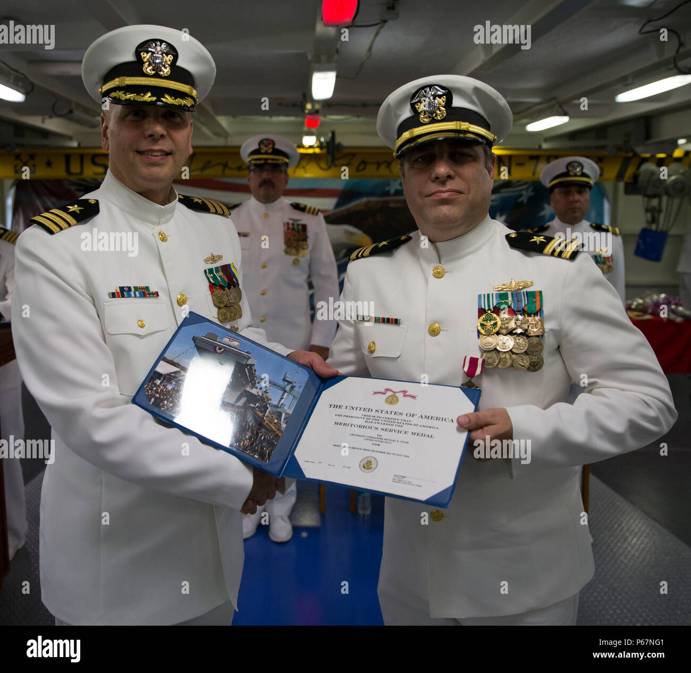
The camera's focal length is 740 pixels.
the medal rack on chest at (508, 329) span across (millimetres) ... 107
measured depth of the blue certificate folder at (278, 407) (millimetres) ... 1140
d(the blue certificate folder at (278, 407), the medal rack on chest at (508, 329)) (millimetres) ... 380
